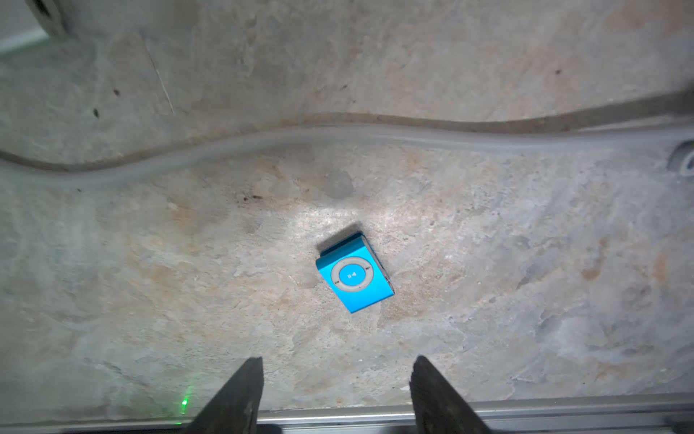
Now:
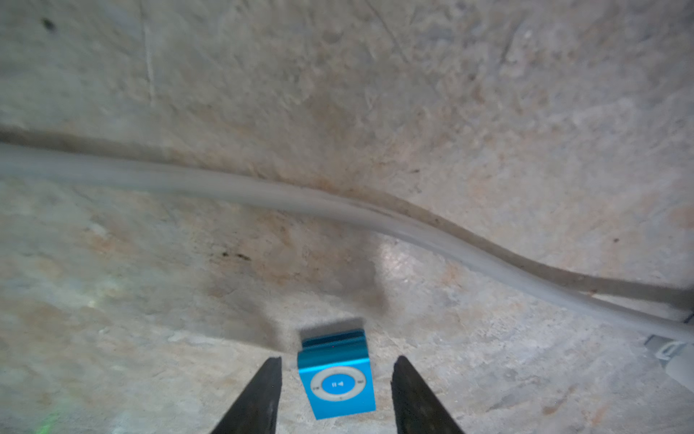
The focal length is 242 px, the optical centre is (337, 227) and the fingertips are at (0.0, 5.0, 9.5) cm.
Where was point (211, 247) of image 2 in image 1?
[235, 196]
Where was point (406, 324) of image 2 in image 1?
[396, 217]
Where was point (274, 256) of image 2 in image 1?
[276, 189]
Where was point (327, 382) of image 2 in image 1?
[343, 275]
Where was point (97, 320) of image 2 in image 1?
[190, 271]
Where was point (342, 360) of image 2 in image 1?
[348, 253]
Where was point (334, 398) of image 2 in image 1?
[354, 289]
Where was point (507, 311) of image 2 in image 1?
[482, 178]
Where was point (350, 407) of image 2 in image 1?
[370, 294]
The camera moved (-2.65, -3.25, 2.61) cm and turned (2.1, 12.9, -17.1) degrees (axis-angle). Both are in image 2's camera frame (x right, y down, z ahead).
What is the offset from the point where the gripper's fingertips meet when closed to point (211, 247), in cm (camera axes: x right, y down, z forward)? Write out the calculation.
In image 1: (235, 196)
Lens distortion: small
Corrected for the turn = (235, 196) rotated by (-2.1, -12.9, 17.1) degrees = (180, 161)
Parallax in y = 161 − 247 = -86 px
Pixels from centre = 161 − 227 = -66 px
Depth = (focal length × move down − pixels from centre × move ahead) ÷ parallax = (242 × (-3.25) − (-66) × 2.61) ÷ (-86) = (-786.5 − (-172.26)) ÷ (-86) = -614.24 ÷ (-86) = 7.1 cm
Right of the camera = (x − centre x) × depth ÷ focal length = (211 − 337) × 7.1 ÷ 242 = -3.7 cm
Down from the camera = (y − centre y) × depth ÷ focal length = (247 − 227) × 7.1 ÷ 242 = 0.6 cm
From the fingertips = (right, down, depth) − fingertips = (-3.7, 0.6, 7.1) − (0.0, 5.0, 9.5) = (-3.7, -4.4, -2.4) cm
Between the fingers? no
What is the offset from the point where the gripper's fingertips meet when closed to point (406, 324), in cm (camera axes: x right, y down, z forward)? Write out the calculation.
In image 1: (396, 217)
Lens distortion: small
Corrected for the turn = (396, 217) rotated by (-2.1, -12.9, 17.1) degrees = (340, 235)
Parallax in y = 235 − 324 = -89 px
Pixels from centre = 235 − 227 = 8 px
Depth = (focal length × move down − pixels from centre × move ahead) ÷ parallax = (242 × (-3.25) − 8 × 2.61) ÷ (-89) = (-786.5 − 20.88) ÷ (-89) = -807.38 ÷ (-89) = 9.1 cm
Right of the camera ≈ 2.6 cm
Down from the camera ≈ 3.4 cm
From the fingertips = (right, down, depth) − fingertips = (2.6, 3.4, 9.1) − (0.0, 5.0, 9.5) = (2.6, -1.6, -0.4) cm
Between the fingers? maybe
